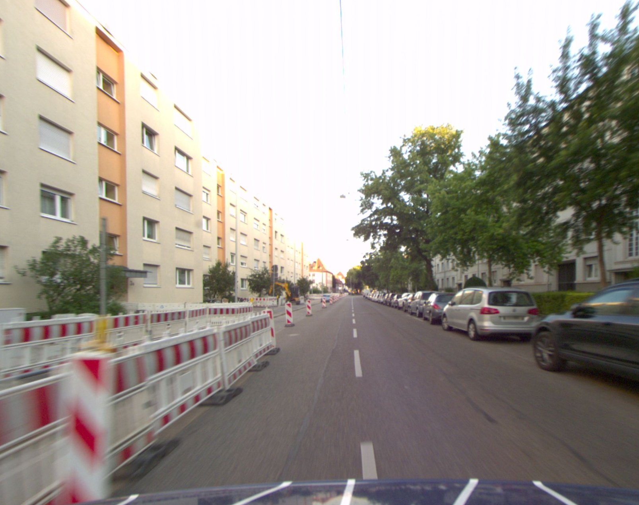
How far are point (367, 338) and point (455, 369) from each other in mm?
5389

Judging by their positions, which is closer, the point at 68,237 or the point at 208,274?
the point at 68,237

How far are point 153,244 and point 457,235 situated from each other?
18.9 metres

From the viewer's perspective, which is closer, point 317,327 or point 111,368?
point 111,368

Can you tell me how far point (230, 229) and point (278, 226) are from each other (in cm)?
2002

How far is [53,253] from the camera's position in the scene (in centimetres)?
1448

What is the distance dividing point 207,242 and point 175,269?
35.2ft

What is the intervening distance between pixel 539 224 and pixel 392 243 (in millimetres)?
26400

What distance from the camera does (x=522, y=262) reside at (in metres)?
20.9

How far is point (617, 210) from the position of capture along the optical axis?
37.7 ft

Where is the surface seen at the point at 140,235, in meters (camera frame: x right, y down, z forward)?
(-10.16, -0.86, 22.28)

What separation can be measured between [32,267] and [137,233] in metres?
7.43

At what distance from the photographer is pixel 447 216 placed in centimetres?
2232

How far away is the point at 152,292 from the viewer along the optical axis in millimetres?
22816

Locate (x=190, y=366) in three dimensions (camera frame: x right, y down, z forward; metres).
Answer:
(-1.69, 1.53, 4.85)

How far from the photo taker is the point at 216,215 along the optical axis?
1508 inches

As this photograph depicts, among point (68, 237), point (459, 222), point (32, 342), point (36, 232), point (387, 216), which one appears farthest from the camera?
point (387, 216)

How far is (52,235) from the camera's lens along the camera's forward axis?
1656 centimetres

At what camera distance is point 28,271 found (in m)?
15.0

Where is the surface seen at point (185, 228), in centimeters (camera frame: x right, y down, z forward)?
(-934, -154, 2730)

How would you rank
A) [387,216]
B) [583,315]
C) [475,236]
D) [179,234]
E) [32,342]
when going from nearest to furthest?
1. [583,315]
2. [32,342]
3. [475,236]
4. [179,234]
5. [387,216]

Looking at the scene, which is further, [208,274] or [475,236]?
[208,274]

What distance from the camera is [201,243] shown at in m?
29.5
